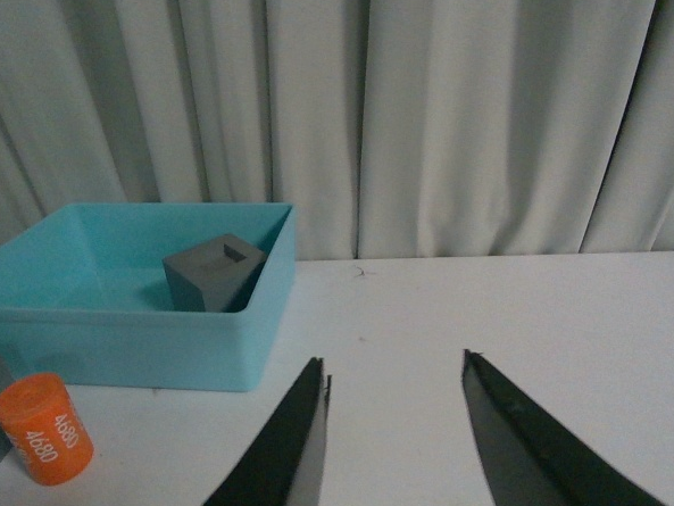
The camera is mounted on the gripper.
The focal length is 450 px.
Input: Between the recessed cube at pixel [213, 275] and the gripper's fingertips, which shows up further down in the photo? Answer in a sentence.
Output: In the photo, the gripper's fingertips appear further down.
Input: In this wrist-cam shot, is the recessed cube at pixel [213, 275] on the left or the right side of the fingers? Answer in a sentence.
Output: Horizontally, the recessed cube at pixel [213, 275] is offset from the gripper to the left.
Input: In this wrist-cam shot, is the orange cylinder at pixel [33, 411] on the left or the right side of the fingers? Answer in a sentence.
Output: Horizontally, the orange cylinder at pixel [33, 411] is offset from the gripper to the left.
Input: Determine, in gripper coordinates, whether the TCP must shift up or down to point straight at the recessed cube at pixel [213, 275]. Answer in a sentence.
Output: To aim directly at the recessed cube at pixel [213, 275], the end effector must shift, in its own frame, down.
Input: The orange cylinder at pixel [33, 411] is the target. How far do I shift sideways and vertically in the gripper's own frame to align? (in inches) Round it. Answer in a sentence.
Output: In gripper coordinates, pointing the fingers straight at the orange cylinder at pixel [33, 411] calls for a shift of 9 in left and 7 in down.
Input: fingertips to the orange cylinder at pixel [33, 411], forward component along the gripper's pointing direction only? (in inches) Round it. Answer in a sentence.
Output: Depth-wise, along the approach, the orange cylinder at pixel [33, 411] lies in front of the fingers by 6 in.
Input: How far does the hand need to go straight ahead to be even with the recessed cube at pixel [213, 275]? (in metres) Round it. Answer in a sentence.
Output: Ignoring sideways offset, the recessed cube at pixel [213, 275] is ahead of the fingertips along the gripper's axis by 0.33 m.
